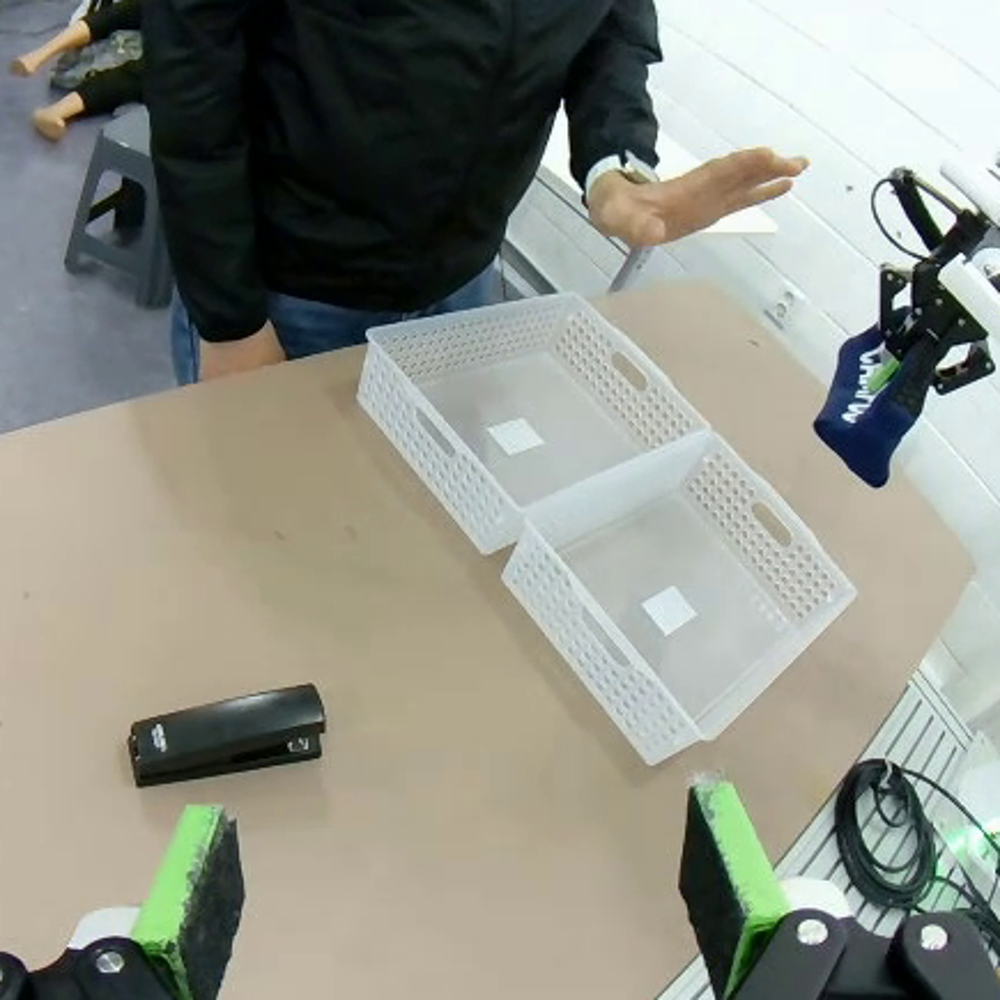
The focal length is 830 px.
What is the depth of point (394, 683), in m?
0.575
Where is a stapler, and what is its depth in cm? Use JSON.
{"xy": [228, 734], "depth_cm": 46.4}
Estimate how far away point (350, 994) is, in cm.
44.3
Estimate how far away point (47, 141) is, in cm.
232.2
